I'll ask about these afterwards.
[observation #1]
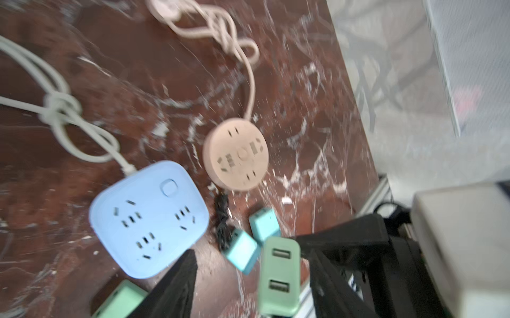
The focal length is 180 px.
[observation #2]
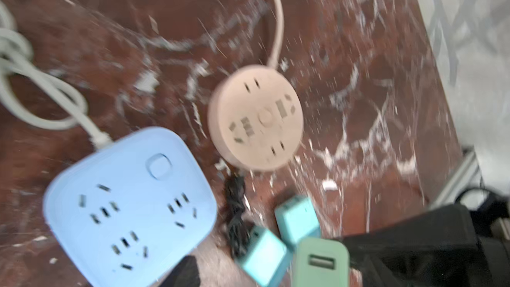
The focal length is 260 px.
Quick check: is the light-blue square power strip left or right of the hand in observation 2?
Left

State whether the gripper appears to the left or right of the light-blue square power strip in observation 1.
Right

